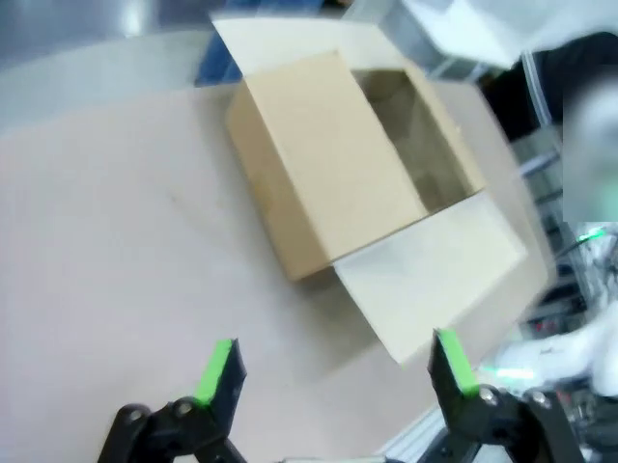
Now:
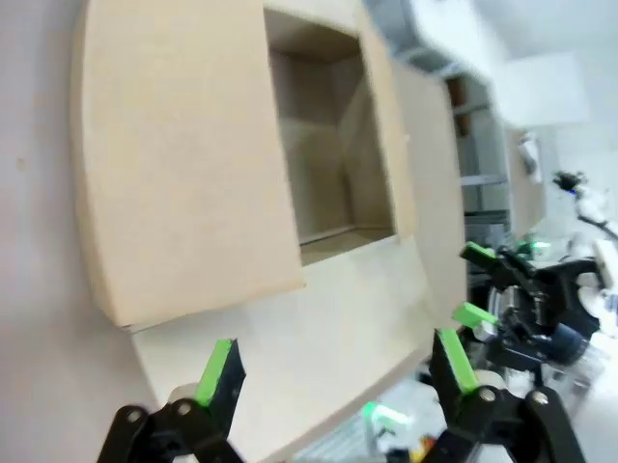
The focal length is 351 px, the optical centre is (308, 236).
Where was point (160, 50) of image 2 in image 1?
[312, 104]
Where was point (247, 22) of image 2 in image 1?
[350, 79]
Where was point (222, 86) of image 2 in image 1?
[352, 115]
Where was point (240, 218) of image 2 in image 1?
[387, 178]
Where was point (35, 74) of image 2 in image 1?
[209, 140]
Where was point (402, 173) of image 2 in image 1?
[462, 148]
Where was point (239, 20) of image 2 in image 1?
[345, 79]
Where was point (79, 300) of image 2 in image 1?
[282, 277]
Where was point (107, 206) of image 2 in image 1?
[314, 188]
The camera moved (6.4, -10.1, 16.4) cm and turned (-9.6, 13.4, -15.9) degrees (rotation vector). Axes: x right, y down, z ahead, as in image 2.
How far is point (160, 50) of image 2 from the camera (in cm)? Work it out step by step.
Match in image 1: (312, 104)
Lens distortion: too large to triangulate
Estimated depth ≈ 18.9 cm
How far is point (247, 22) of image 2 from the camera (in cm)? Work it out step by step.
Match in image 1: (350, 79)
Lens distortion: too large to triangulate
Estimated depth ≈ 20.9 cm
